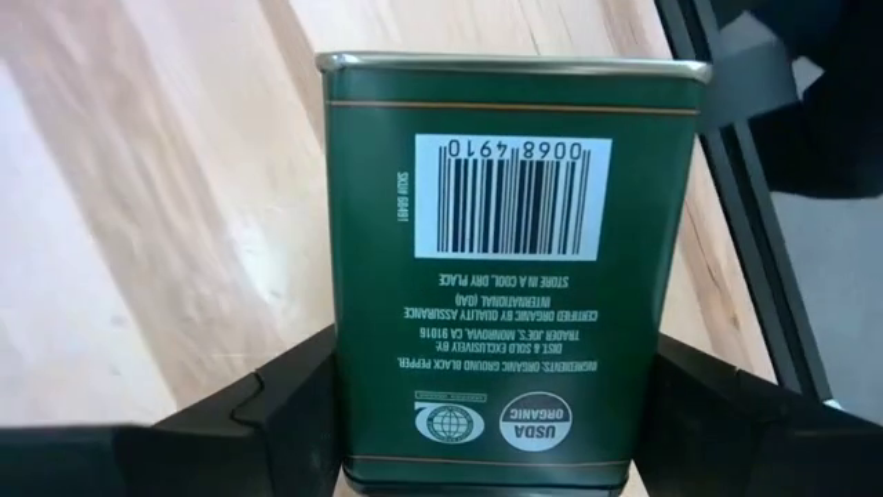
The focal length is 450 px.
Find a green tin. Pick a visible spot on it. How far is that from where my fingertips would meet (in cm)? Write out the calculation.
Where the fingertips would meet: at (485, 331), depth ~ 11.0 cm
Green tin: at (511, 158), depth ~ 6.4 cm
Ahead = object depth - fingertip depth = 6.4 - 11.0 = -4.6 cm
Right of the fingertips ~ 0.0 cm
Down from the fingertips ~ -3.3 cm
Distance = sqrt(ahead**2 + right**2 + down**2) = sqrt((-4.6)**2 + 0.0**2 + (-3.3)**2) = 5.7 cm
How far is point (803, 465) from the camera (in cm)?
5.2
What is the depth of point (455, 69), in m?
0.061
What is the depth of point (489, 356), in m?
0.075
